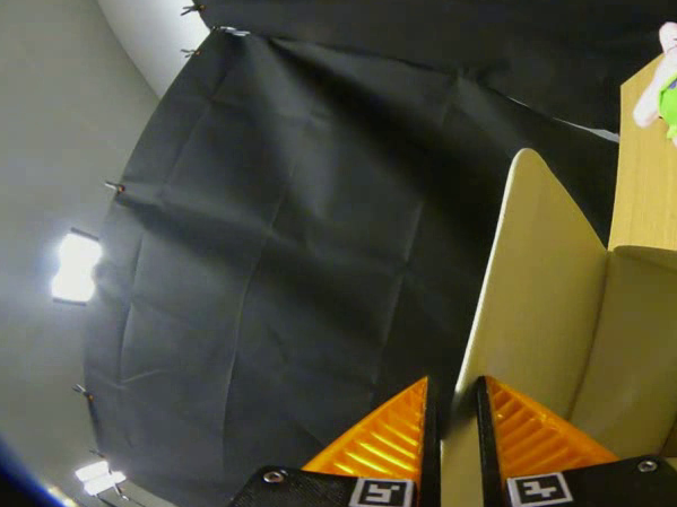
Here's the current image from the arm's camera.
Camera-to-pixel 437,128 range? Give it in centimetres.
101.9

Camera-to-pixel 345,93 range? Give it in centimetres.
108.7

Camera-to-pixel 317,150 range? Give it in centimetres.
105.6

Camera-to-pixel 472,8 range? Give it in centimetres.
68.4

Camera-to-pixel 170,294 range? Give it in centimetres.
103.2

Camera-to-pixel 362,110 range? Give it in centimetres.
107.4

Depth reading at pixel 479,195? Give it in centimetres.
100.3

